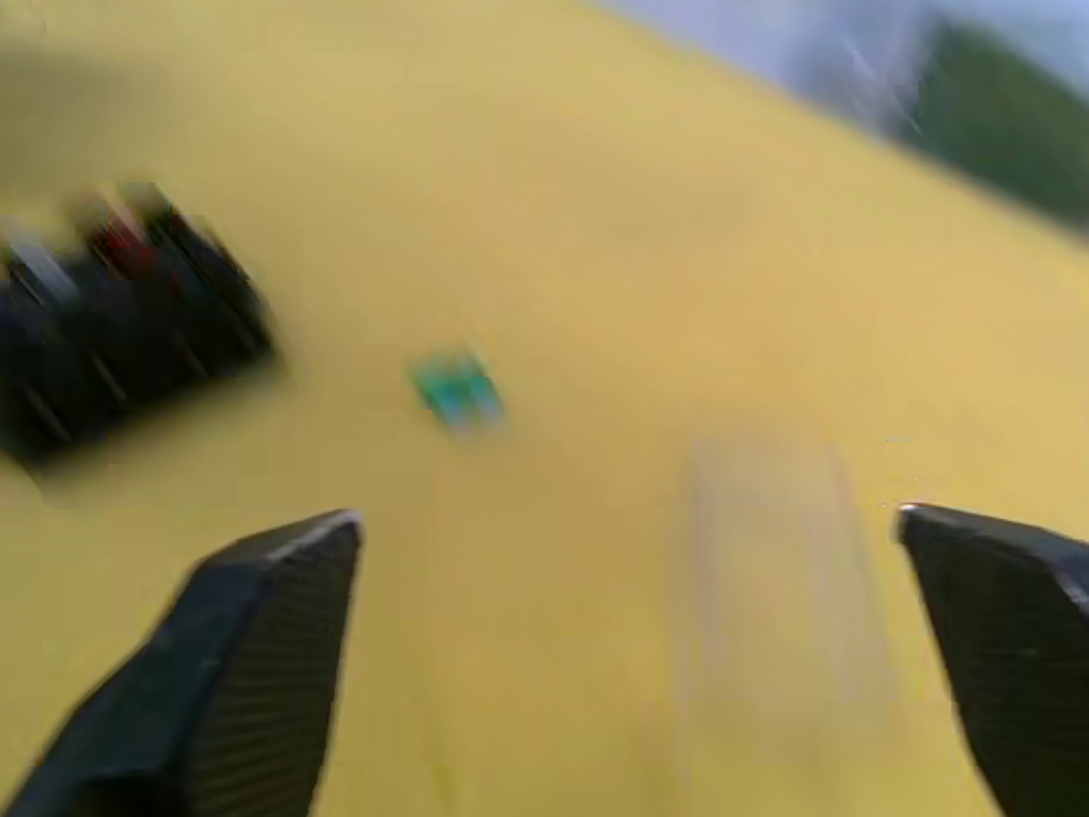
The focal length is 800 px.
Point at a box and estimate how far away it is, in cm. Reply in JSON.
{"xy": [94, 315], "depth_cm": 16.8}
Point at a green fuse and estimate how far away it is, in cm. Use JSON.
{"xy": [455, 388], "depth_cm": 21.0}
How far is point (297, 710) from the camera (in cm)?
7.7
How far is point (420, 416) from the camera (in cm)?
20.1
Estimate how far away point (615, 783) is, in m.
0.14
